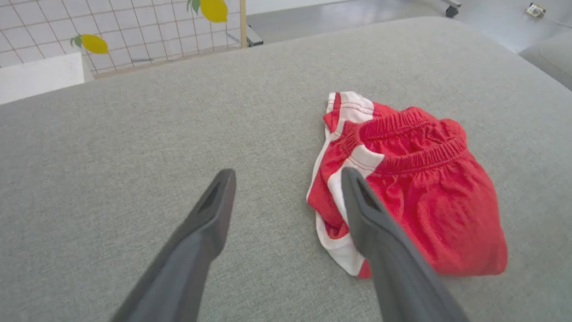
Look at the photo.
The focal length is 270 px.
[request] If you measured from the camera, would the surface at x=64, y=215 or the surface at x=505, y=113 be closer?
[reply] The surface at x=64, y=215.
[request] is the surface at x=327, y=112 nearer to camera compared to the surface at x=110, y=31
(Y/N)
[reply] Y.
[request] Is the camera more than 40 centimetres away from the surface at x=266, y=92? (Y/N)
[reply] N.
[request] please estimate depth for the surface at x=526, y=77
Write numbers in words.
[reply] Forty-two centimetres.
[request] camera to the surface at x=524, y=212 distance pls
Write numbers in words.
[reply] Twenty-six centimetres.
